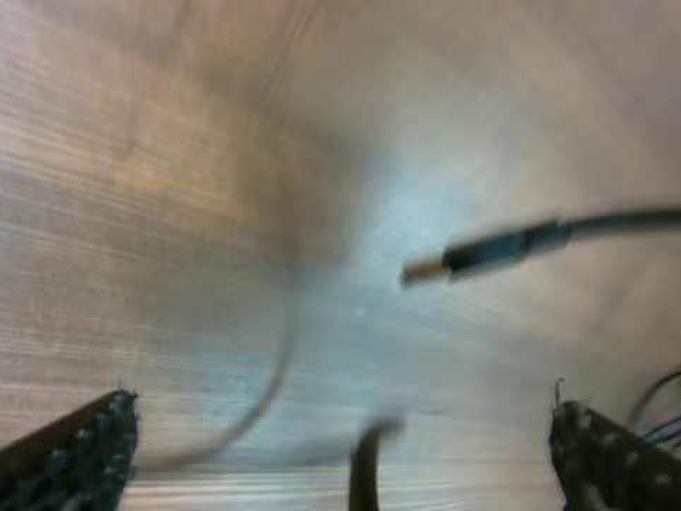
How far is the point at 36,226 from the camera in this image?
0.522 ft

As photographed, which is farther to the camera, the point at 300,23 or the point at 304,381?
the point at 304,381

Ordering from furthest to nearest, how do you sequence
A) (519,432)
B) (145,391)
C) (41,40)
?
(519,432) → (145,391) → (41,40)

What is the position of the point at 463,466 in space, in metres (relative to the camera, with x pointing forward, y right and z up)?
(0.378, 0.102, -0.175)

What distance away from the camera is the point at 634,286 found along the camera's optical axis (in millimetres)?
374

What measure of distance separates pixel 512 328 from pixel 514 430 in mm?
127

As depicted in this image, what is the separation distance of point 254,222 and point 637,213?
285mm

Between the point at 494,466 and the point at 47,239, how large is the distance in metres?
0.394

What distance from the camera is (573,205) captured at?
0.946ft

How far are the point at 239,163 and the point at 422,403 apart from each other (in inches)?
8.27

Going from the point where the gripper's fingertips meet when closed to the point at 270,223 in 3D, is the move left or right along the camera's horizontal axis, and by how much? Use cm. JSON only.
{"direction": "left", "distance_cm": 3.1}

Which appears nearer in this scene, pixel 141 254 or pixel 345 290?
pixel 141 254

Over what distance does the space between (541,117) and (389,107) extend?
0.317 ft

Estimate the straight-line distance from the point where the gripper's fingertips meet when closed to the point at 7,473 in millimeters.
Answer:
57

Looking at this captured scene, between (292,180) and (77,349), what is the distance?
0.110 metres

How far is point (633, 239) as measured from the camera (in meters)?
0.340

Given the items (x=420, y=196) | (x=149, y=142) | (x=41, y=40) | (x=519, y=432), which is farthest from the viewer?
(x=519, y=432)

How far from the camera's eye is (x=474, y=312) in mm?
291

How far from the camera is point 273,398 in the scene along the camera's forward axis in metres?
0.245

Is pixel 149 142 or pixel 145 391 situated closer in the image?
pixel 149 142

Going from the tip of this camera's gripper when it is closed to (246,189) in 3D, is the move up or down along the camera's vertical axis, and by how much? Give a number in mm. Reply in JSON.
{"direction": "up", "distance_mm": 61}

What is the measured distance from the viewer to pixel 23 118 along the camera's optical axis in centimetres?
14.4

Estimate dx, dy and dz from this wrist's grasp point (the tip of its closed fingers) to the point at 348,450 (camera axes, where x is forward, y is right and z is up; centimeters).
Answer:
(20.2, 0.4, -9.2)

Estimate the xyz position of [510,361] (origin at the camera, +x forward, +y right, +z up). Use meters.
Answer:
(0.337, 0.126, -0.078)

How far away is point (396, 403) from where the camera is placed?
29.7 cm

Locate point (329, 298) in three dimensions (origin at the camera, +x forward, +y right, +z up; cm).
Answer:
(23.2, -0.5, -2.2)

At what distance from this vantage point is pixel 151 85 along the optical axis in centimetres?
15.6
